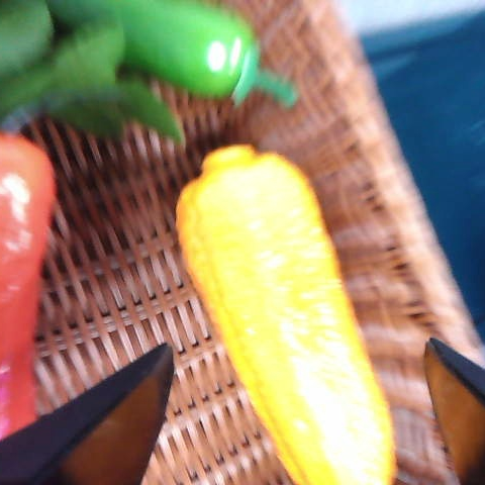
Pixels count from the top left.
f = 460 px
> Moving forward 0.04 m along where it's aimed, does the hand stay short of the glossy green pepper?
Yes.
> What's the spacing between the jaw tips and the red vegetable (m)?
0.086 m.
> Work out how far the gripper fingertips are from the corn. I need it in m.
0.023 m.
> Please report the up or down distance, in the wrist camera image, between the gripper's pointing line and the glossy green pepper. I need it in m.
Up: 0.080 m.
